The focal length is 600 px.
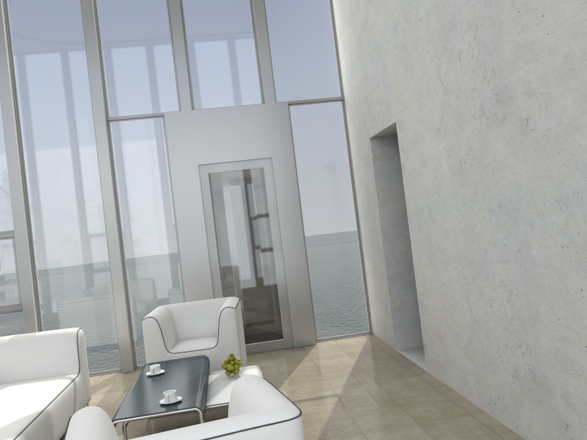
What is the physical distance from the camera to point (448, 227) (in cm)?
410

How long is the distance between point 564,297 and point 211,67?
193 inches

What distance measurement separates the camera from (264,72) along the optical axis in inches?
259

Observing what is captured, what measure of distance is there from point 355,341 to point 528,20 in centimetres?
438

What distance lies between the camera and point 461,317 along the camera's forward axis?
13.3 feet

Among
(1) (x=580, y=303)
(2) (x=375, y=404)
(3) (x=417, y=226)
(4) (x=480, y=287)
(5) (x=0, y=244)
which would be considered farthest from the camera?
(5) (x=0, y=244)

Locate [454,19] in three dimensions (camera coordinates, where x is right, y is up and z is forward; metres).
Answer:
(0.98, 1.22, 3.58)

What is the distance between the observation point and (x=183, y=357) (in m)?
5.21

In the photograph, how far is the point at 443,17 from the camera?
12.3 feet

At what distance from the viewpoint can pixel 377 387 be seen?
4.70 metres

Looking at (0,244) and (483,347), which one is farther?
(0,244)

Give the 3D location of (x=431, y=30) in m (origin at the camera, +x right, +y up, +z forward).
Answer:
(0.93, 1.28, 3.97)

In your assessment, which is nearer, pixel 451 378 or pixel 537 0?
pixel 537 0

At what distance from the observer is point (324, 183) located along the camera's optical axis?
675 centimetres

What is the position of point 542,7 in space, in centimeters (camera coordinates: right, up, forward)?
(112, 96, 264)

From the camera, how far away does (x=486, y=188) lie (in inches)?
135

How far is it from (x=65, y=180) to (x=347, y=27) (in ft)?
11.2

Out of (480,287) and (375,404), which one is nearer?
(480,287)

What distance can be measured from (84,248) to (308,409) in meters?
3.31

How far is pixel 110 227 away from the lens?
6.37 meters

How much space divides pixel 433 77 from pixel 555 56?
1464 millimetres

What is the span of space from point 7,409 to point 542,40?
3.82 metres

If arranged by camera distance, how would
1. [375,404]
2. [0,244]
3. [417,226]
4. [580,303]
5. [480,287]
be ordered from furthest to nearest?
[0,244]
[417,226]
[375,404]
[480,287]
[580,303]
